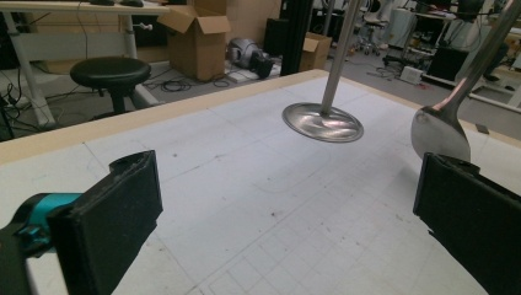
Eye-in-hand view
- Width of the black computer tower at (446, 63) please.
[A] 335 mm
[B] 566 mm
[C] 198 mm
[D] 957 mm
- A
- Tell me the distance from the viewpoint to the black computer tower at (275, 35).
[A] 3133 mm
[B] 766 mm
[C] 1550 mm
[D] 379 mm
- A
